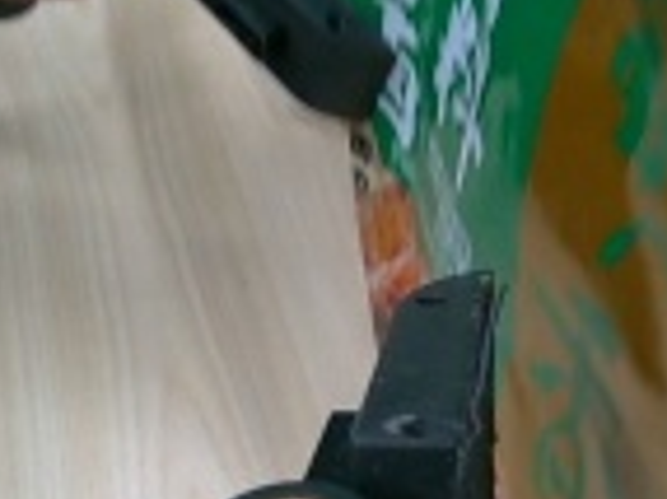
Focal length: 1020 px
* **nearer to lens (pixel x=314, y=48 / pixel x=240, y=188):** pixel x=314, y=48
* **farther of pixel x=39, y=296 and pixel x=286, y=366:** pixel x=39, y=296
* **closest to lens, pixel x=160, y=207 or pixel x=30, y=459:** pixel x=30, y=459
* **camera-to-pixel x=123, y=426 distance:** 30 cm
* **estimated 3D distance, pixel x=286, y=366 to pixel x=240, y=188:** 8 cm
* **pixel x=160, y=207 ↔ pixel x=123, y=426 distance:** 9 cm
